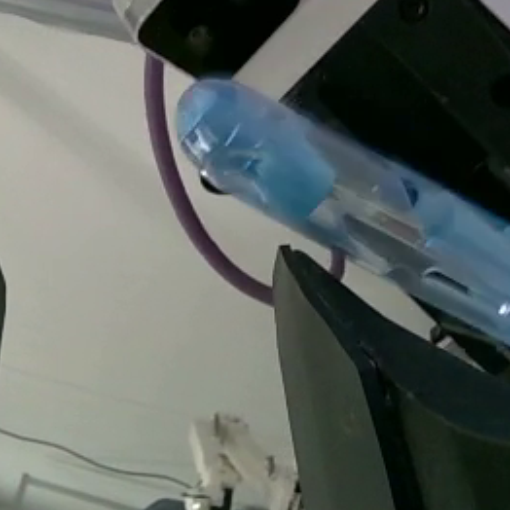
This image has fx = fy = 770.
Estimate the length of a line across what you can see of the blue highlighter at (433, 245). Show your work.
Physical span ≈ 2.0 cm
Opposite edges: (407, 292), (460, 197)
Span in pixels = √((460 − 407)² + (292 − 197)²) = 109 px
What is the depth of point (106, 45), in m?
0.93
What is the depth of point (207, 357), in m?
1.67
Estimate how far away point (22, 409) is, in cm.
248.0
